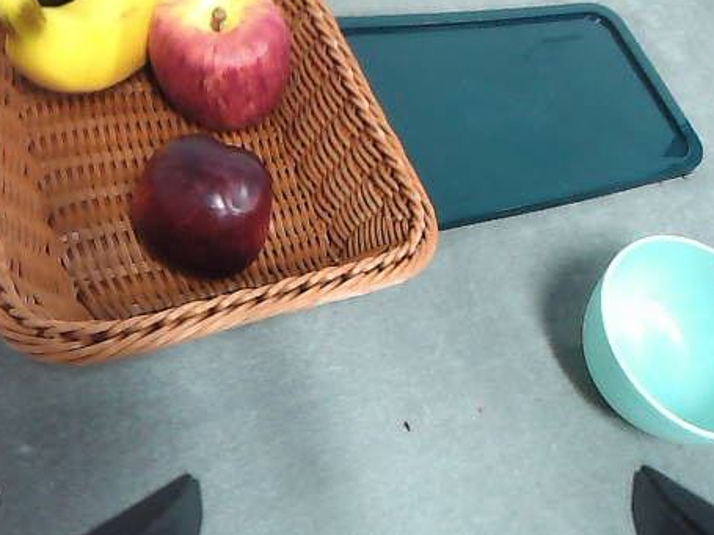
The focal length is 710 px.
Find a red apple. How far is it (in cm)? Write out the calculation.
Location: (222, 47)
Endpoints: (155, 82), (284, 17)
Span in pixels = √((284 - 155)² + (82 - 17)²) = 144 px
Actual span ≈ 7.3 cm
Distance = focal length × actual span / span in pixels = 710 × 7.3 / 144 = 36.0 cm
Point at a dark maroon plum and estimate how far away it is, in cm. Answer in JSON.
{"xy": [201, 203], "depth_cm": 30.7}
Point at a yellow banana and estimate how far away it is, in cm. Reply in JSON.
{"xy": [102, 22], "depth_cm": 33.9}
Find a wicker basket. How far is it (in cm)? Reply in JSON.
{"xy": [363, 162], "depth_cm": 36.9}
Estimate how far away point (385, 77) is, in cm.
46.3
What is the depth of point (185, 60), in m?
0.338
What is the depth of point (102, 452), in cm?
31.1
